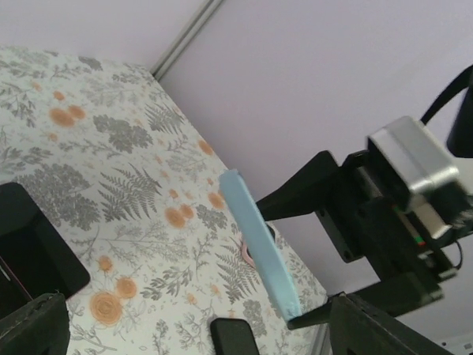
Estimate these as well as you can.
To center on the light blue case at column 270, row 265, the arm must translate right.
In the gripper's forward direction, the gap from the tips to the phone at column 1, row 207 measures 245 mm.
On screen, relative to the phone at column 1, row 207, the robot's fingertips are lower.
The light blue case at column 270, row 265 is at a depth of 167 mm.
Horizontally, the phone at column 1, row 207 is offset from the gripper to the left.
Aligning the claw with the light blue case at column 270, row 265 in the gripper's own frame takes 35 mm to the right and 33 mm down.
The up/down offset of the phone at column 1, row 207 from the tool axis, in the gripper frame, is 99 mm down.
